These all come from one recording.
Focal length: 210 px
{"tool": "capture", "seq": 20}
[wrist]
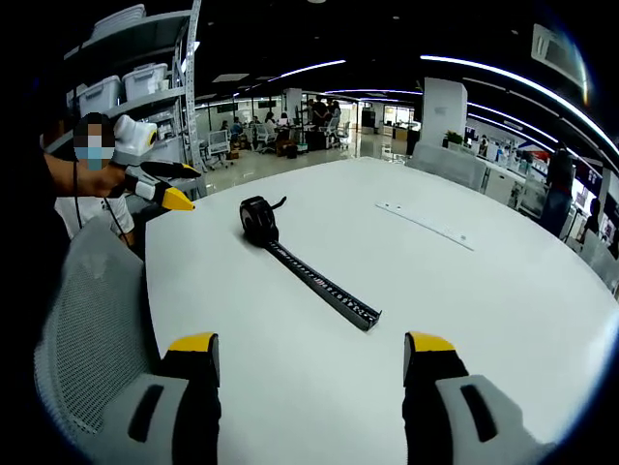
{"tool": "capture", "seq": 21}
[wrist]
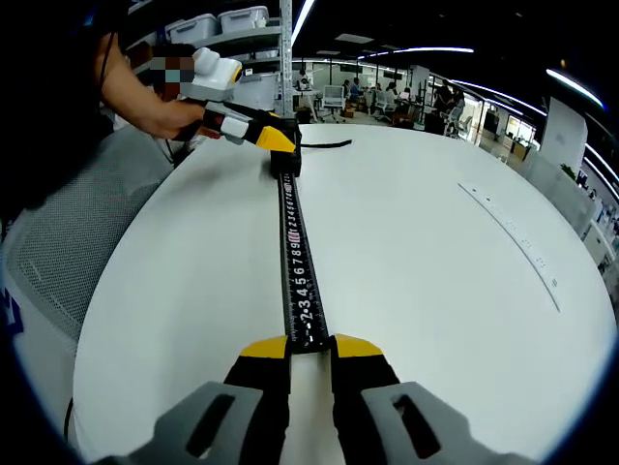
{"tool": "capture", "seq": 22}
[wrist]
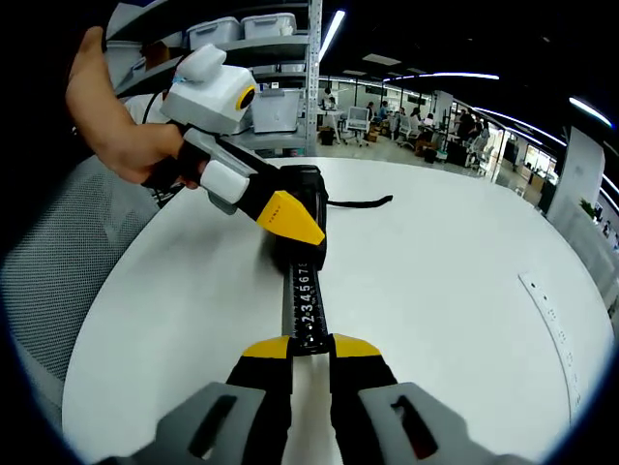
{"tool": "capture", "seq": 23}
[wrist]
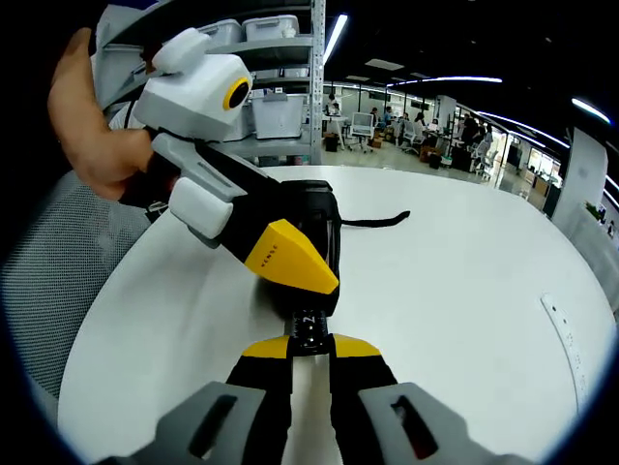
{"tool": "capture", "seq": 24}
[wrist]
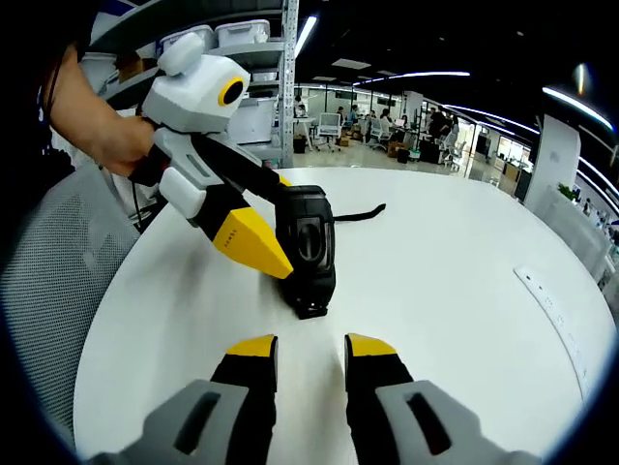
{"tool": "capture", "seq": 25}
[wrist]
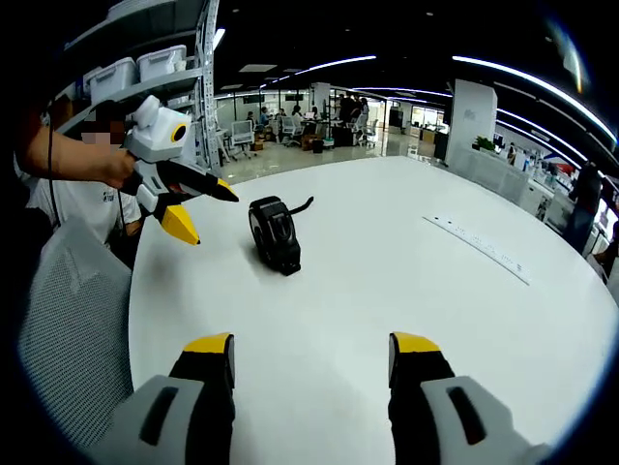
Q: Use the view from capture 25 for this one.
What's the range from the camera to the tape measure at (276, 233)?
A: 0.255 m
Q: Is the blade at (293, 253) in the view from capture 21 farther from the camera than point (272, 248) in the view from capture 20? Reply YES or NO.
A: NO
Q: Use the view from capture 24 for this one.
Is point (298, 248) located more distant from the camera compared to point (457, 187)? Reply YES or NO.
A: NO
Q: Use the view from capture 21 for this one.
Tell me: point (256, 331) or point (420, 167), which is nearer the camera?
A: point (256, 331)
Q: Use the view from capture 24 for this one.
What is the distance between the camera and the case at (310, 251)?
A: 0.145 m
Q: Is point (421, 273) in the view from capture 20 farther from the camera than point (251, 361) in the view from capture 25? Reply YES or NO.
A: YES
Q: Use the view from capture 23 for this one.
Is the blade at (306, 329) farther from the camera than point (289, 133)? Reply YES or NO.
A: NO
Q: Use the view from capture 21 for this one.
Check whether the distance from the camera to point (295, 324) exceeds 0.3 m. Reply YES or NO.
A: NO
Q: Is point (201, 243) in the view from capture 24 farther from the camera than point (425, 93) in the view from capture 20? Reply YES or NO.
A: NO
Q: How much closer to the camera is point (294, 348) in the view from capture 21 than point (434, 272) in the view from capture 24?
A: 0.095 m
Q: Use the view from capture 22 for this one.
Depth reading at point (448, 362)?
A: 0.115 m
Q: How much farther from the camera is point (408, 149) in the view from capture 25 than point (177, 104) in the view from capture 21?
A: 4.284 m
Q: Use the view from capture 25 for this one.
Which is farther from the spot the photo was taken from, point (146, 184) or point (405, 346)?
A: point (146, 184)
